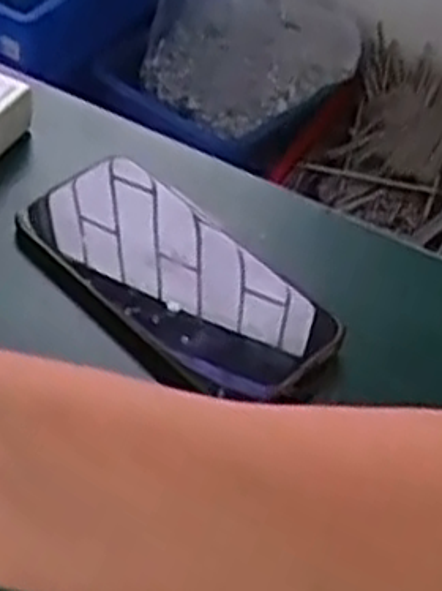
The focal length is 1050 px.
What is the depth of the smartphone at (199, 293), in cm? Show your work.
Edges: (56, 185), (300, 382)
Real size parallel to the image plane: about 15.0 cm
Apparent size = sqrt((300 - 56)^2 + (382 - 185)^2) = 314 px
Depth = focal length * real size / apparent size = 1050 * 15.0 / 314 = 50.2 cm
